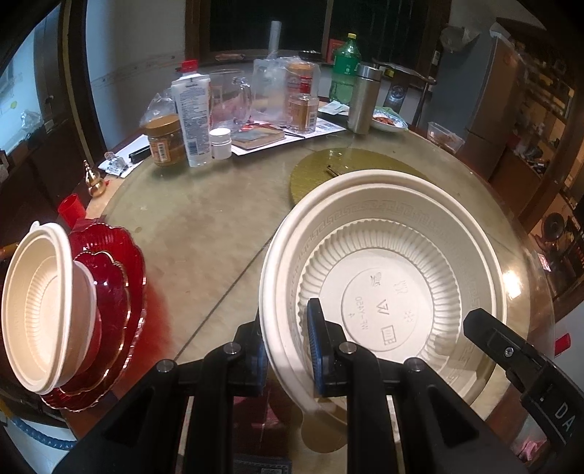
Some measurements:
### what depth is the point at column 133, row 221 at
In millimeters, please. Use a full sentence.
From where the picture was taken, the point at column 133, row 221 is about 291 mm away.

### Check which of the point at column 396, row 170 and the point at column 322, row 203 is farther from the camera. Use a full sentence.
Seen from the camera, of the point at column 396, row 170 and the point at column 322, row 203 the further one is the point at column 396, row 170.

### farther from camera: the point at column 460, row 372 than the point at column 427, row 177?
No.

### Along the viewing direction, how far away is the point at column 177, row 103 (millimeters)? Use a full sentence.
The camera sees the point at column 177, row 103 at a depth of 258 mm.

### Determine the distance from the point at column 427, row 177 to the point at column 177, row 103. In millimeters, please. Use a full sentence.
The Euclidean distance from the point at column 427, row 177 to the point at column 177, row 103 measures 546 mm.

